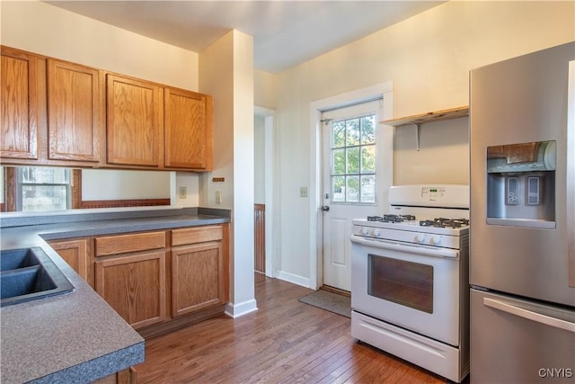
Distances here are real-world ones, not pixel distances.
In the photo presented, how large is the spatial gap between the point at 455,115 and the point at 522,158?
0.85 meters

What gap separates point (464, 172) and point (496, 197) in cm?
73

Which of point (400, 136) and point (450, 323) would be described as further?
point (400, 136)

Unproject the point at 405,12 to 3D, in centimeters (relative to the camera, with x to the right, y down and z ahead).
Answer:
(98, -148, 250)

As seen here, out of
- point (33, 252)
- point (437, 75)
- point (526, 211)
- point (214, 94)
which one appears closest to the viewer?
point (33, 252)

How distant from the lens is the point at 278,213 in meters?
3.83

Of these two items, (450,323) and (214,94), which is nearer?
(450,323)

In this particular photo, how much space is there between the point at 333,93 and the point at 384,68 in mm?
588

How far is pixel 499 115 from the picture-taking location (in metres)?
1.57

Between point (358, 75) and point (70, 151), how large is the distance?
2561mm

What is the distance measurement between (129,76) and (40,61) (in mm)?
574

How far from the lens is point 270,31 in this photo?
109 inches

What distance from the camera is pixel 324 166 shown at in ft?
11.1

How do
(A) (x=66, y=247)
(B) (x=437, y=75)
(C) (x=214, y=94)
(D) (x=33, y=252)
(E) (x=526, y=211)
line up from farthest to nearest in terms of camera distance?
(C) (x=214, y=94)
(B) (x=437, y=75)
(A) (x=66, y=247)
(E) (x=526, y=211)
(D) (x=33, y=252)

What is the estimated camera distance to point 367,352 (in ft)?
6.91

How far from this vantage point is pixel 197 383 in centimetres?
177

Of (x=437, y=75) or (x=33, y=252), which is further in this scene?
(x=437, y=75)

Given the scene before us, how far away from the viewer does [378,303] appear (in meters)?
2.07

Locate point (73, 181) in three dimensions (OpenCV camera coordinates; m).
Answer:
(-1.76, -0.09, 2.49)

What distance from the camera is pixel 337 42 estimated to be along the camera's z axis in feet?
9.91

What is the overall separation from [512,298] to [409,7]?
87.4 inches

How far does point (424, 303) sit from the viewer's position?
187 cm

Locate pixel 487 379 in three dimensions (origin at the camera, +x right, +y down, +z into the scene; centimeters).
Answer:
(105, 99, 159)
